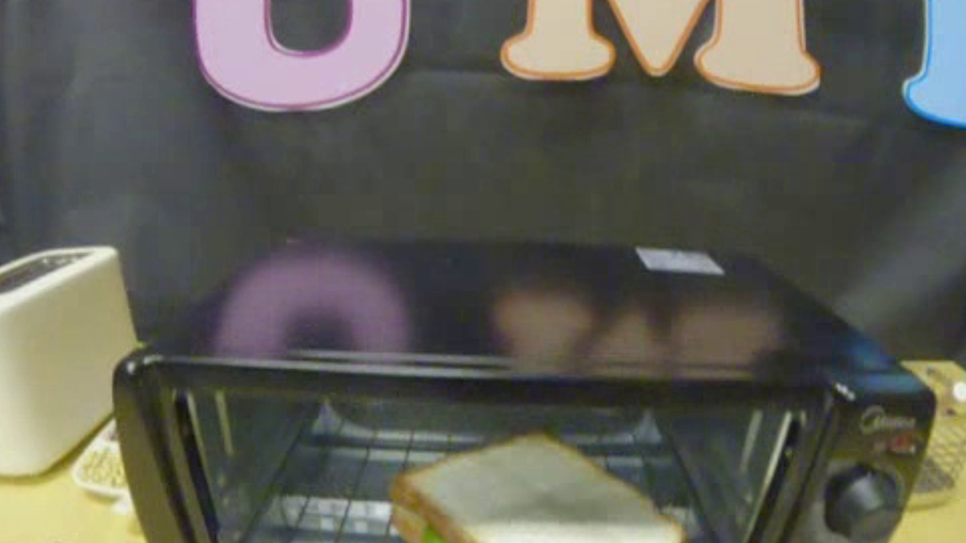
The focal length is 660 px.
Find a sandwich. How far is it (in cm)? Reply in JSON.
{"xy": [520, 515], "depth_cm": 28.2}
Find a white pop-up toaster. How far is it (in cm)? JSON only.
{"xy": [21, 341], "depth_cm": 41.9}
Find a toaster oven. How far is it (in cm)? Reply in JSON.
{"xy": [375, 355], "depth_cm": 23.9}
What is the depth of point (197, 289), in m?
0.739
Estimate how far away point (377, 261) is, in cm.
36.8
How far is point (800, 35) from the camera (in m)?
0.566
